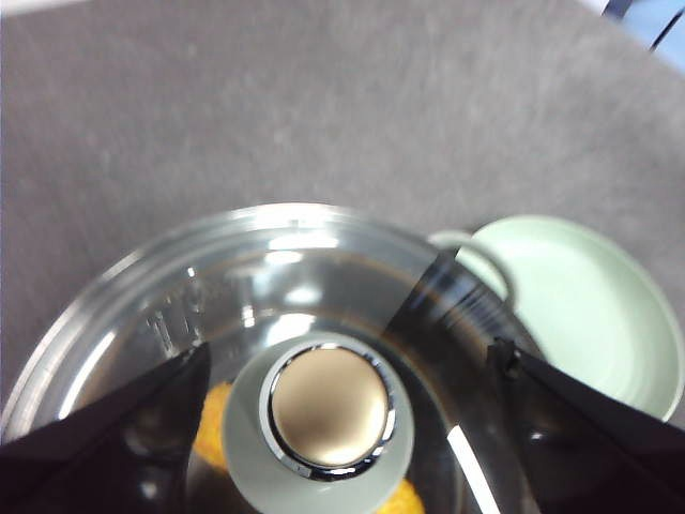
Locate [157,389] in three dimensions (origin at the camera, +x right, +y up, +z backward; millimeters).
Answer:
(-40, -27, -101)

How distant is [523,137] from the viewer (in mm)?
552

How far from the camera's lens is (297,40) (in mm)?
575

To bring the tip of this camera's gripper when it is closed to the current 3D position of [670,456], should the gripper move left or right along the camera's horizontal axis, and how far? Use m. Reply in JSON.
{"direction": "right", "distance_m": 0.047}

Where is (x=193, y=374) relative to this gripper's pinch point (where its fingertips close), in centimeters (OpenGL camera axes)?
(-3.7, -0.1, 1.7)

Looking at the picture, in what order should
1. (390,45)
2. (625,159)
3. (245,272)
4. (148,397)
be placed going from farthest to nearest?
(390,45) → (625,159) → (245,272) → (148,397)

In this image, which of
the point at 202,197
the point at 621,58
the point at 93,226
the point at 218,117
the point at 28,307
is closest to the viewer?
the point at 28,307

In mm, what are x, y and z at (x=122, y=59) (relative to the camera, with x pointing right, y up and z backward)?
(-236, 206, -506)

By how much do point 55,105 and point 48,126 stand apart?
2.8 cm

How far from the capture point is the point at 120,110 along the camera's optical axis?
468mm

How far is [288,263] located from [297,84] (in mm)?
323

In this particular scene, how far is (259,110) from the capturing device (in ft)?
1.64

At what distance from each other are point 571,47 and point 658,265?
34.7 centimetres

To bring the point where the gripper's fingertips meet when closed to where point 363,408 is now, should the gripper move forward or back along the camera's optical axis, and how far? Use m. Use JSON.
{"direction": "forward", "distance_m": 0.031}

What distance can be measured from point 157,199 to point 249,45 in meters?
0.24

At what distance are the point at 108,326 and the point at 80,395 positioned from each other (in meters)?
0.03

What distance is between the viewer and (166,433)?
10.5 centimetres

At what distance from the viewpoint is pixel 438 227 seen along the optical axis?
0.46 m

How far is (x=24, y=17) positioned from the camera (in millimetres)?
515

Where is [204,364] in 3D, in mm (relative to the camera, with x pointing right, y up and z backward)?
(-37, -27, -124)

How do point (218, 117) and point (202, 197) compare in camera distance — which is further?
point (218, 117)

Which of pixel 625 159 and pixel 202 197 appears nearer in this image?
pixel 202 197

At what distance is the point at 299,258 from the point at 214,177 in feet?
0.68

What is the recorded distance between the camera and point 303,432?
0.518ft

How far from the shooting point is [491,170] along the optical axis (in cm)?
51.4

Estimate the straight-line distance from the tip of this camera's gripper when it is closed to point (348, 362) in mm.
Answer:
40
